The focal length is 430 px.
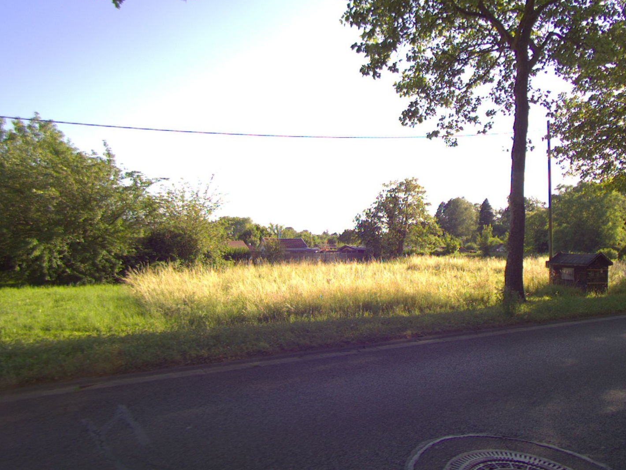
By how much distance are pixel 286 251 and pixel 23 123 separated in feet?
86.4

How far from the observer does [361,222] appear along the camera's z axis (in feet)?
180

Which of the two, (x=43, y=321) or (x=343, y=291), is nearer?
(x=43, y=321)

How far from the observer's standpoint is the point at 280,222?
2767 inches

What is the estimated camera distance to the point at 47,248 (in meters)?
25.3

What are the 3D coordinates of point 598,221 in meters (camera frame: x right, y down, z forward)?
(48.07, -2.15, 70.86)

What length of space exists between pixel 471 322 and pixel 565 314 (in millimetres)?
2533

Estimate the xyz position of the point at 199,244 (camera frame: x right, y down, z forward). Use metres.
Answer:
(-8.28, 0.66, 32.19)

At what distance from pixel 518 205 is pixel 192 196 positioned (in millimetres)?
28035

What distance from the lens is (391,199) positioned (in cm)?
5680

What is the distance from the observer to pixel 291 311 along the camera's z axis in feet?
48.7

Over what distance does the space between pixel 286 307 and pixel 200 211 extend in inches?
798

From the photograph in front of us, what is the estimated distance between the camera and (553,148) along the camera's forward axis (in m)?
21.5

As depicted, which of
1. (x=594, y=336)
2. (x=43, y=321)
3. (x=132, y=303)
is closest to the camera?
(x=594, y=336)

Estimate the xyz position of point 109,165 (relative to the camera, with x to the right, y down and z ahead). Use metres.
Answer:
(-13.74, -4.54, 30.25)

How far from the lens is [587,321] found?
309 inches

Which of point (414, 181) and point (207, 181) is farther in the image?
point (414, 181)

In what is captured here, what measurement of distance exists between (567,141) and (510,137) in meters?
14.6

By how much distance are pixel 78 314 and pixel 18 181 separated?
16.2 metres

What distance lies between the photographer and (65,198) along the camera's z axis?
27577mm

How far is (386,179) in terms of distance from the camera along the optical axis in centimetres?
6125

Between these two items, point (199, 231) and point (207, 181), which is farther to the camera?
point (207, 181)

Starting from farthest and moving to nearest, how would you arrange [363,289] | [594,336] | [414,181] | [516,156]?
1. [414,181]
2. [363,289]
3. [516,156]
4. [594,336]
